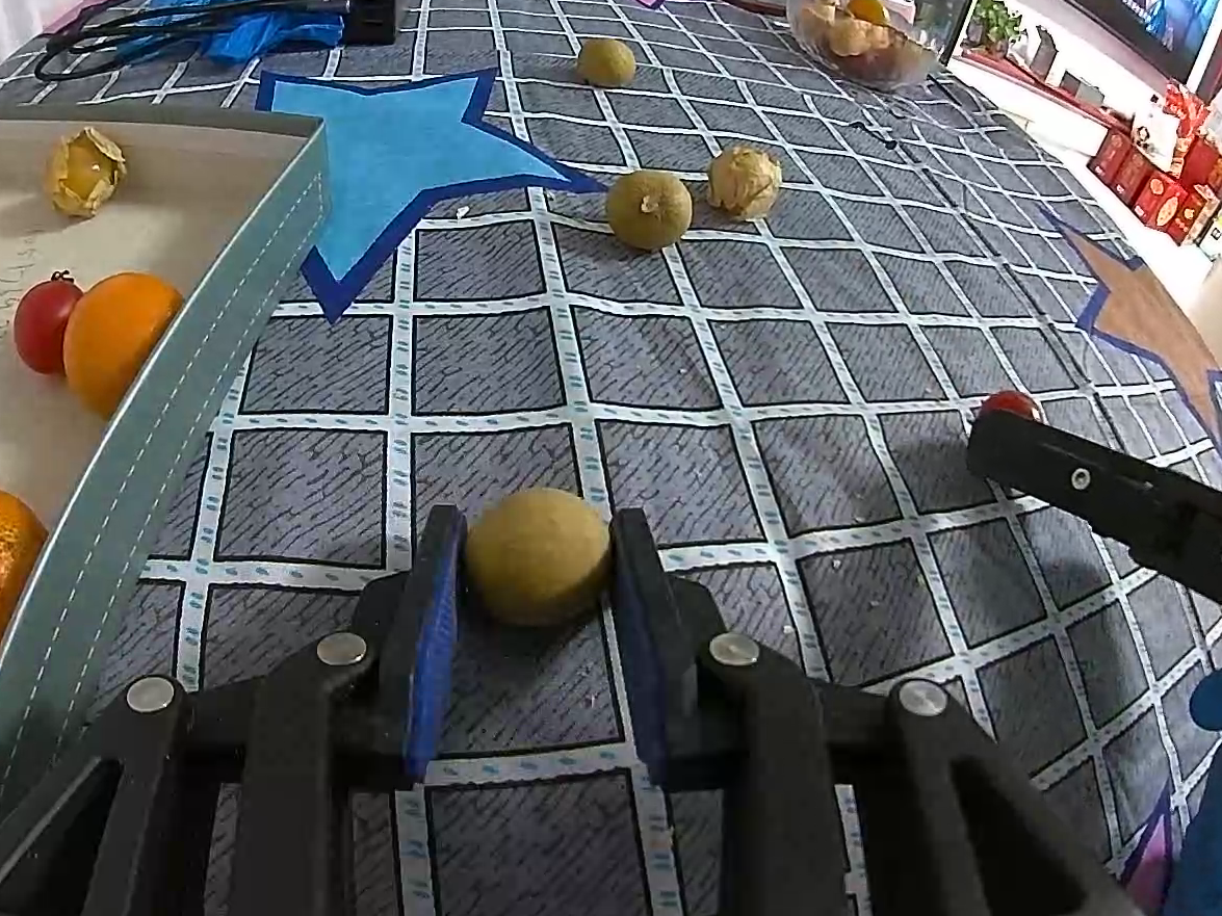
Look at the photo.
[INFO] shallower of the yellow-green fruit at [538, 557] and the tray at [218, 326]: yellow-green fruit
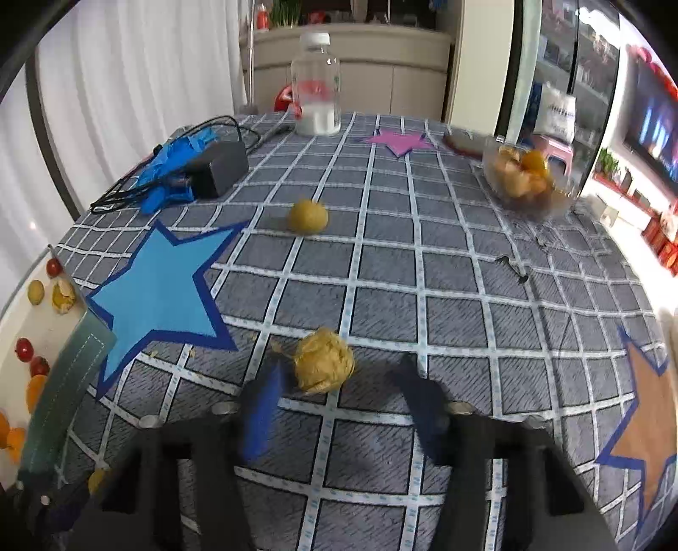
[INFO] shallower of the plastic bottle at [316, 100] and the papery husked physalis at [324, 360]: papery husked physalis
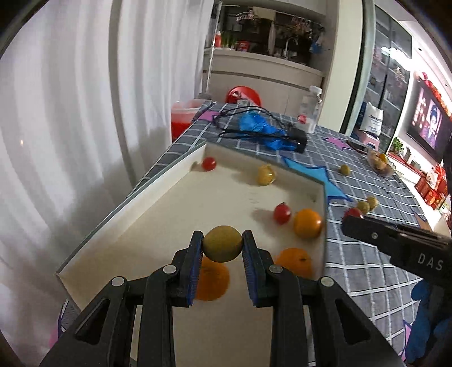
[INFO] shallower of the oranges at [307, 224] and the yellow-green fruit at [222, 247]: yellow-green fruit
